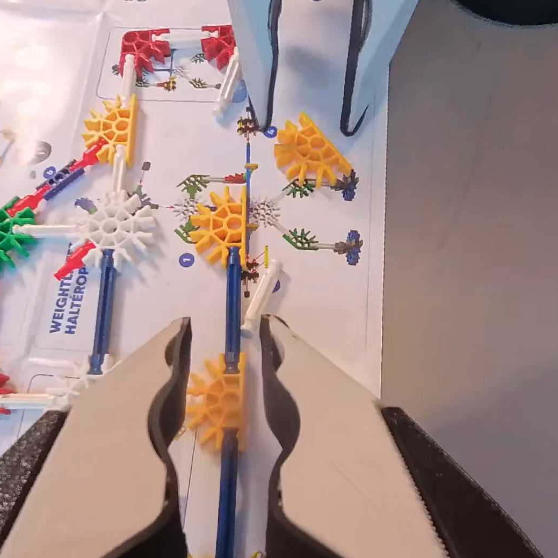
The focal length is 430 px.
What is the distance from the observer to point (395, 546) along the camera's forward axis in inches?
2.44

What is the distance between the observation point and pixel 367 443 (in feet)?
0.274

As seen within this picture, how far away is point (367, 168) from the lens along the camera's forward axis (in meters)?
0.211

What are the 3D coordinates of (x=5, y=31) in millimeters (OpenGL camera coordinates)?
(-145, 126, -247)

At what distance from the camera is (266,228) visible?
19.6 cm

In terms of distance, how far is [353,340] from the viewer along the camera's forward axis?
0.569 ft

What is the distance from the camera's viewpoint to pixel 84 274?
7.28 inches

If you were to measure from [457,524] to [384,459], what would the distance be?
0.016 m

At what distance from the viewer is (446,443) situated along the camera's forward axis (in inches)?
6.13

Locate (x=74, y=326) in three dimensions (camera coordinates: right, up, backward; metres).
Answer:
(-0.086, -0.021, -0.174)

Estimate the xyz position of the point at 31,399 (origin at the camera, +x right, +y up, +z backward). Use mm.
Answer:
(-95, -46, -152)

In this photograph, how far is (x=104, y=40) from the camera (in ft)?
0.803

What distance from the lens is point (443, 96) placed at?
0.749 ft
